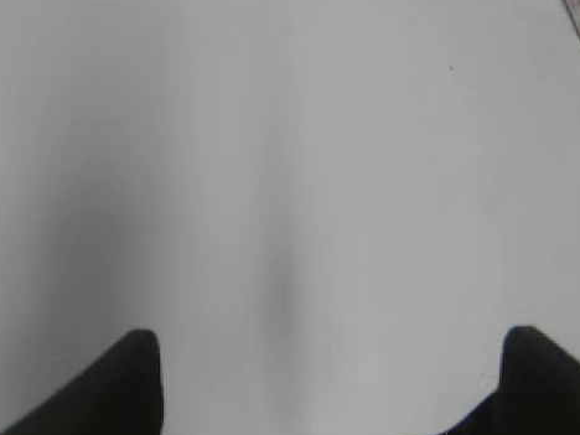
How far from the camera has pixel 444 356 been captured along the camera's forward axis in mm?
284

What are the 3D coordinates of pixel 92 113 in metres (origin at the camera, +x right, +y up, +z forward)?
(-0.098, 0.052, 0.308)

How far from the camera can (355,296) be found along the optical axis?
0.951 ft

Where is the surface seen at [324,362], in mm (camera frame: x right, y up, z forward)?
(16, -67, 285)

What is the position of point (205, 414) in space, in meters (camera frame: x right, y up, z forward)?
(-0.039, -0.090, 0.286)

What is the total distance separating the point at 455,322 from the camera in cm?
28.6

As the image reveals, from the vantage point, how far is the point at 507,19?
315mm

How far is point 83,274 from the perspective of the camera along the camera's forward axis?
0.30 meters

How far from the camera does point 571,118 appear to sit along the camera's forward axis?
0.30 m

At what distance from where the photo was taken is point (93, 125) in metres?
0.31

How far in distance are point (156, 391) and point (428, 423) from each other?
0.648 ft

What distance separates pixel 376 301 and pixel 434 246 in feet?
0.13

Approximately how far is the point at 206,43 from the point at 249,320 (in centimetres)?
14.2

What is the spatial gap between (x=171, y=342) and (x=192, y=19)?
16.4 cm

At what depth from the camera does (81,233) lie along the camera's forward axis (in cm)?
30.0

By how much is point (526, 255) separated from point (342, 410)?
0.12 metres

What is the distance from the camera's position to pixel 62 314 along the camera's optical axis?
294 millimetres

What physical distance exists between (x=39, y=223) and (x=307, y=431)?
0.526 feet
